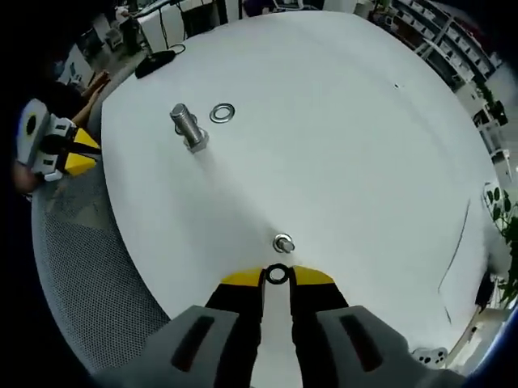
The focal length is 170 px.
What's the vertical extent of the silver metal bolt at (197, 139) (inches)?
2.7
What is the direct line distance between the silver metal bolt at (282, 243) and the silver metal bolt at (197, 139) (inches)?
6.2
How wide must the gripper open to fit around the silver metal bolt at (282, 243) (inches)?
0.8
